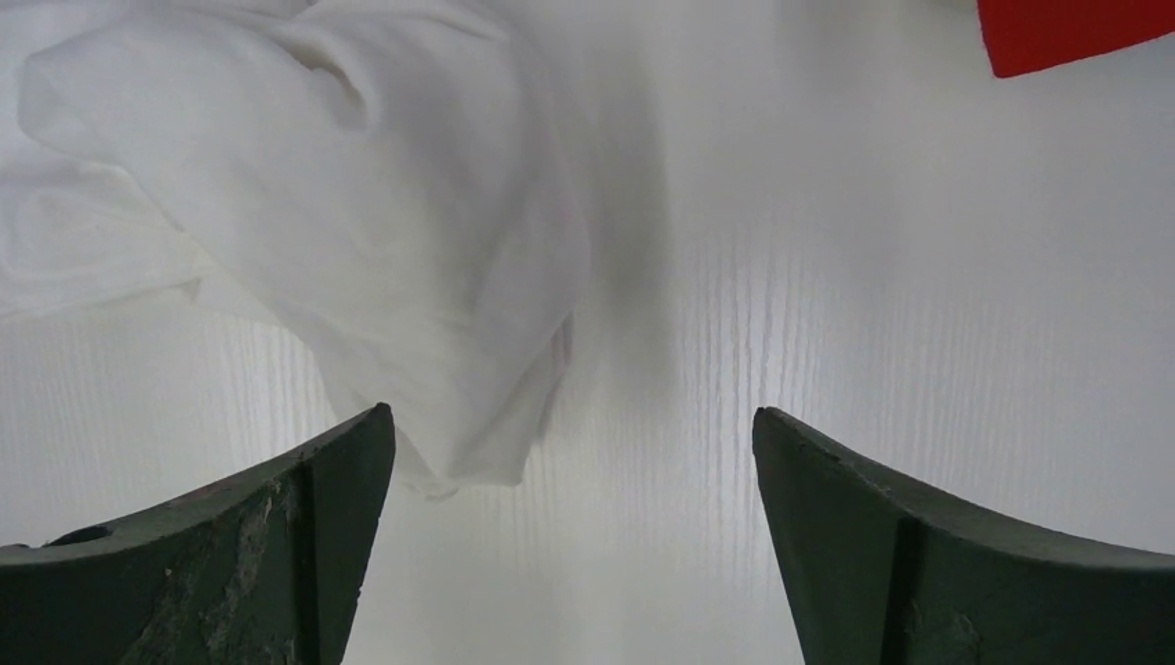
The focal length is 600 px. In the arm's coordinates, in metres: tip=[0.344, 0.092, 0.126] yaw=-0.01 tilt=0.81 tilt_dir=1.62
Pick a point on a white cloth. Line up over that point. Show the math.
White cloth: at (320, 160)
Spot straight below the gripper: (592, 369)
Error right in the image ≈ -0.079 m
Error up in the image ≈ 0.071 m
Image right, in the arm's axes = (cos(yaw), sin(yaw)) = (cos(-0.01), sin(-0.01)) = (1.000, -0.010)
Image up, in the arm's axes = (-sin(yaw), cos(yaw)) = (0.010, 1.000)
Move = error right × image right + error up × image up = -0.079 × (1.000, -0.010) + 0.071 × (0.010, 1.000) = (-0.078, 0.072) m
Target = tip + move = (0.344, 0.092) + (-0.078, 0.072) = (0.266, 0.164) m
Length of the move = √((-0.078)² + 0.072²) = 0.106 m
Already lined up (within 0.02 m)? 0.106 ≥ 0.02, so no
